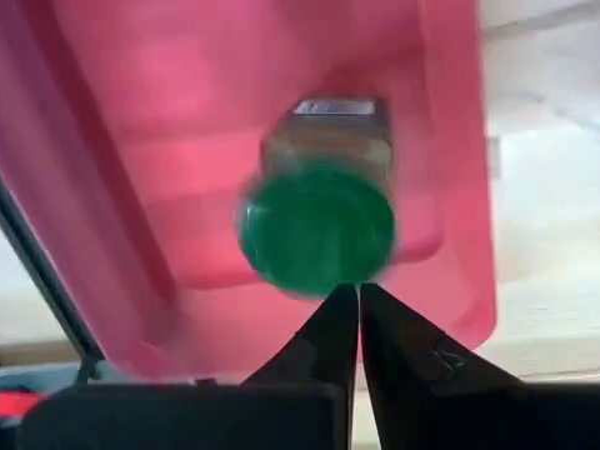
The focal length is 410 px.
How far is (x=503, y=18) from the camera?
17.4 cm

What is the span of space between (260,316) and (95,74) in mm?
152

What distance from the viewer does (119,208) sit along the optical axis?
0.746 feet

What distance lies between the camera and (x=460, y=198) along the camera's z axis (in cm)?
21.1

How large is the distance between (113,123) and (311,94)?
0.107 m

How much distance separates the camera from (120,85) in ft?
0.685

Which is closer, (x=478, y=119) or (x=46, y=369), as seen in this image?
(x=478, y=119)

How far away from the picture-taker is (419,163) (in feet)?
0.675

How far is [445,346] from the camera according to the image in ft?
0.223

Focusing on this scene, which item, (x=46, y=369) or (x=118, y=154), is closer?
(x=118, y=154)

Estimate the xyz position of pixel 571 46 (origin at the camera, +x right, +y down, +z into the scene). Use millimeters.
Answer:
(122, -80, 175)

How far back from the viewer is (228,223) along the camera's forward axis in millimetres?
236

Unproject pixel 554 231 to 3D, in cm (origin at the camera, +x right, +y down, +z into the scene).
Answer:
(13.9, 0.4, 21.3)

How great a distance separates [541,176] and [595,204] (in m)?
0.034

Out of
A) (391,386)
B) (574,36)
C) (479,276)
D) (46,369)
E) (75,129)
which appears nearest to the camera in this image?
(391,386)

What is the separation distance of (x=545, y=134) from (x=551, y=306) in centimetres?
10.6

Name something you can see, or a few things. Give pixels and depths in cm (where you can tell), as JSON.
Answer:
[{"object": "green-lidded jar", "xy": [318, 225]}, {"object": "pink tray", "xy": [168, 125], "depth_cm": 21.5}]

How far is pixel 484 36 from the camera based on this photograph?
0.585 feet
